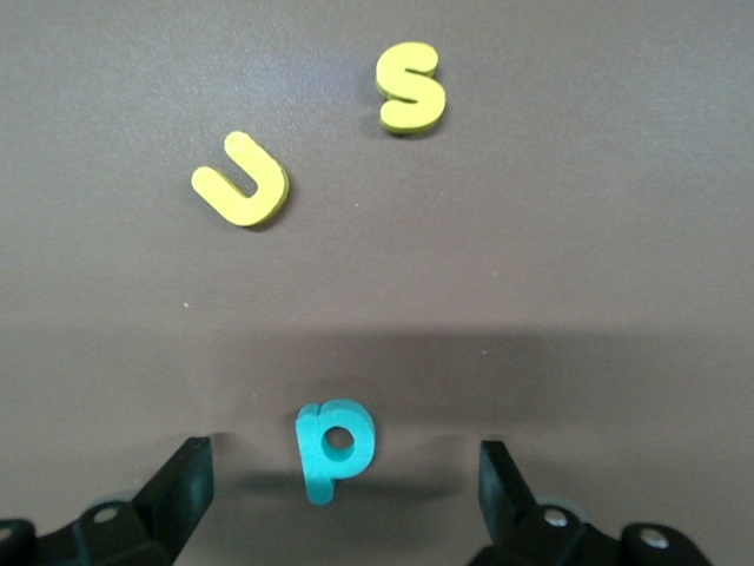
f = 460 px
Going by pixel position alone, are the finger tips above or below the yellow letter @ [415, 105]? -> In the image, the finger tips are below the yellow letter @ [415, 105].
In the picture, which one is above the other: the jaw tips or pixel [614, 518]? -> In the picture, the jaw tips are above pixel [614, 518].
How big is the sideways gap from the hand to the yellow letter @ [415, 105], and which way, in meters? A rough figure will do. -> That's 0.02 meters to the right.
